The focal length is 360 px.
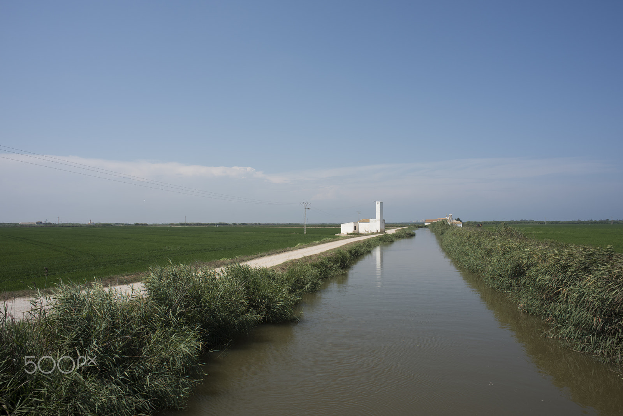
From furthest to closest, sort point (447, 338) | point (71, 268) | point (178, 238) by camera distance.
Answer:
point (178, 238) > point (71, 268) > point (447, 338)

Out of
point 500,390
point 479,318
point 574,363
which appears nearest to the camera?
point 500,390

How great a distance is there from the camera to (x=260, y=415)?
5270mm

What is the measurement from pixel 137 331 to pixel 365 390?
3.93 meters

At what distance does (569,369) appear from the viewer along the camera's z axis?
6.90 meters

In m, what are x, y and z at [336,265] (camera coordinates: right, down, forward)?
(1.37, 3.16, 19.50)

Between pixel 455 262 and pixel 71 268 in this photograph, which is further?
pixel 455 262

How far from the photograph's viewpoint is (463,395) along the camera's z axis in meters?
5.82

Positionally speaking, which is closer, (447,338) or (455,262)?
(447,338)

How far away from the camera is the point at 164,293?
23.7 feet

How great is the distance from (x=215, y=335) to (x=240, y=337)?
0.90 metres

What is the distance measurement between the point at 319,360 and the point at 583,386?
184 inches

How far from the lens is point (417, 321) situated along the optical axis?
32.6ft

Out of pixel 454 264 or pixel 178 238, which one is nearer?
pixel 454 264

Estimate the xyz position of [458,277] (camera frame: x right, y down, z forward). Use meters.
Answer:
(7.40, 3.47, 17.91)

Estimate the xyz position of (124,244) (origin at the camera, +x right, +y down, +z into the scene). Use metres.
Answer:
(-19.62, 3.81, 37.31)

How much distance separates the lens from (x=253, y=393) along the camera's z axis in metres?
5.95

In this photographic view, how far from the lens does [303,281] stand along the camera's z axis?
13.9 m

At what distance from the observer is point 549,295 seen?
9.48 metres

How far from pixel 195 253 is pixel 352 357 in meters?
21.6

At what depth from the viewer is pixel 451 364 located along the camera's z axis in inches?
278

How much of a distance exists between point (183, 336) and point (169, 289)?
48.2 inches

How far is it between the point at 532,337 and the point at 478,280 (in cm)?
864
